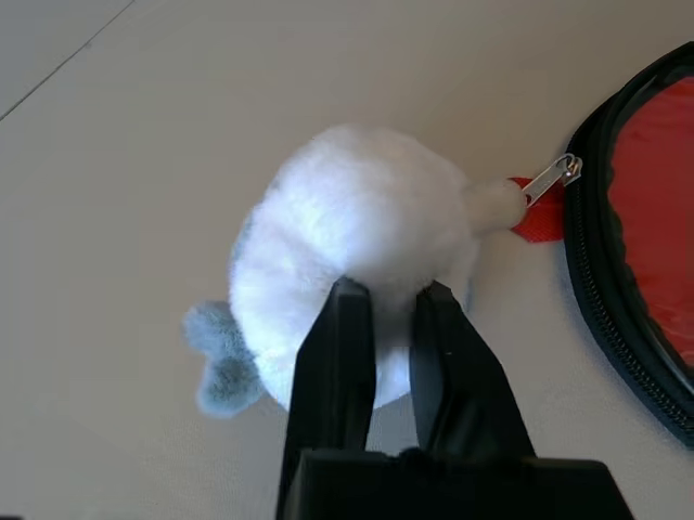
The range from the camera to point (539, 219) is 0.172 m.
